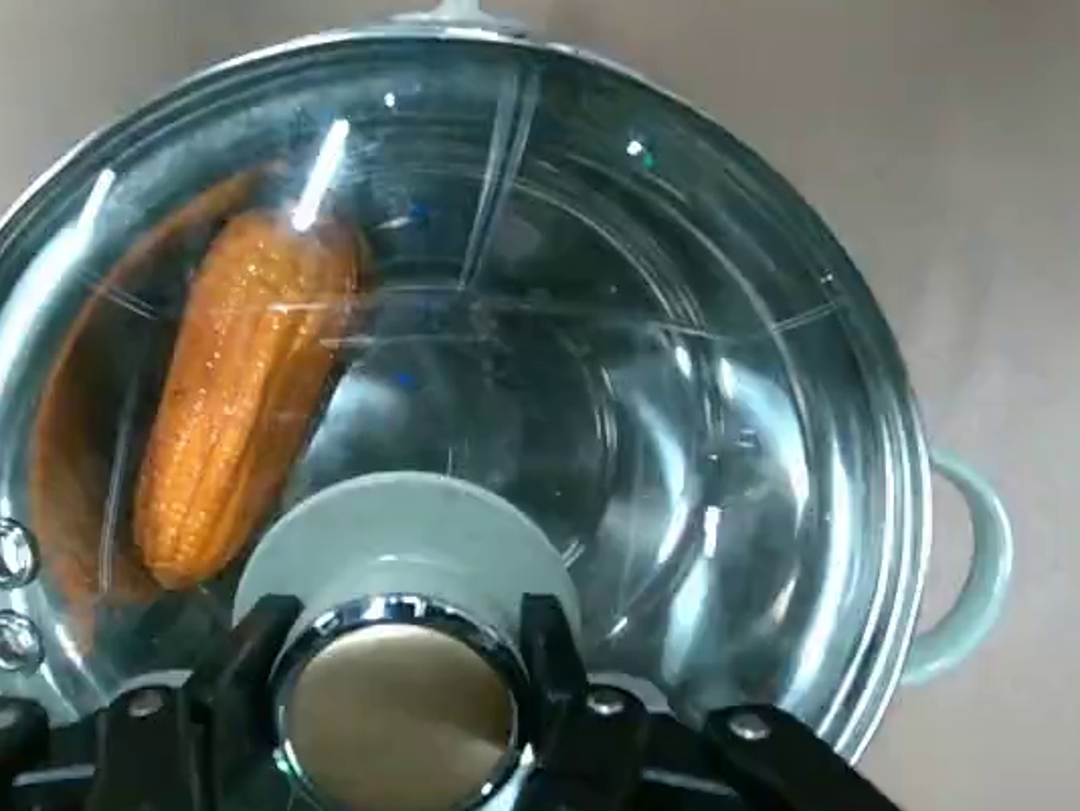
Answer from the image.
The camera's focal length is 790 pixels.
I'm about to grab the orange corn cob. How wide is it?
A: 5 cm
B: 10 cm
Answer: A
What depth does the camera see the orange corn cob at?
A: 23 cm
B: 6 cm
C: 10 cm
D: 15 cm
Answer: A
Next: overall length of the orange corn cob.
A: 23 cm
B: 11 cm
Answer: B
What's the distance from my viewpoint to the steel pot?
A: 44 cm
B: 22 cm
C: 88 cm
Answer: B
